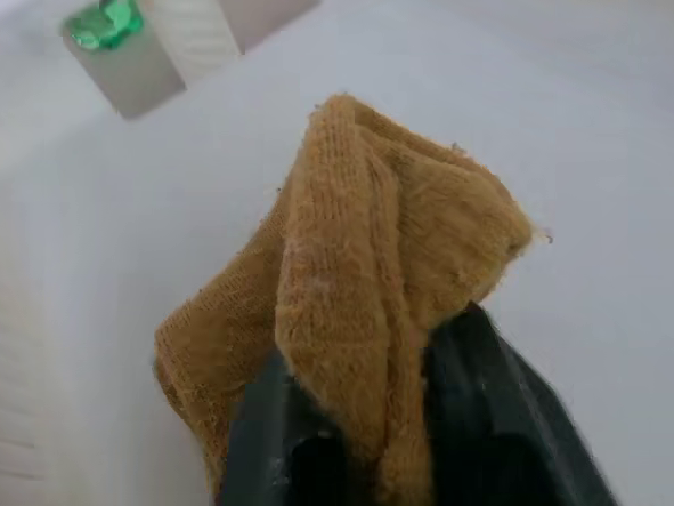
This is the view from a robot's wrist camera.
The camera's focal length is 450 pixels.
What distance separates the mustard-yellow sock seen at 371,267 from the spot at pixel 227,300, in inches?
Roughly 1.5 in in a straight line.
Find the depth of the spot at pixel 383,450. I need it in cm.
About 5.7 cm from the camera.
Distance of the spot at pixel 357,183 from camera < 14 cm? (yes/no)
yes
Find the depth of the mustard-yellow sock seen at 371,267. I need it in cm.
Looks like 6.5 cm.
